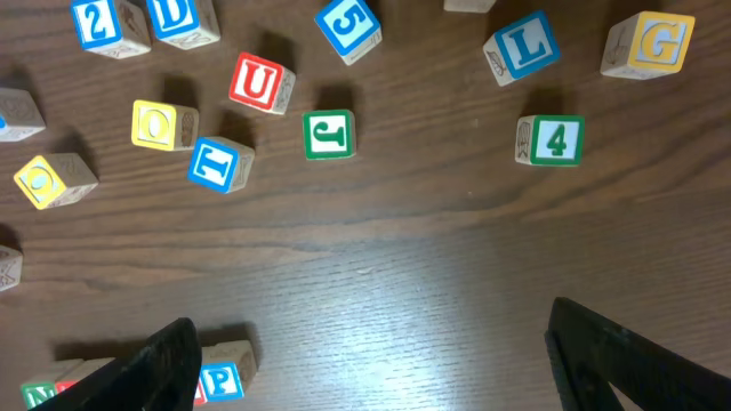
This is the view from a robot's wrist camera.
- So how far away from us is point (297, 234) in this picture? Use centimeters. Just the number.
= 28
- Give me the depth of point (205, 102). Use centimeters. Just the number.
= 27
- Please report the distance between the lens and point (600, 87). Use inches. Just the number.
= 10
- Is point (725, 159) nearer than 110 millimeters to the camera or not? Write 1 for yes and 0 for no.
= 0
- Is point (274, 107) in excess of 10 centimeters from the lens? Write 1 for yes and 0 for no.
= 1
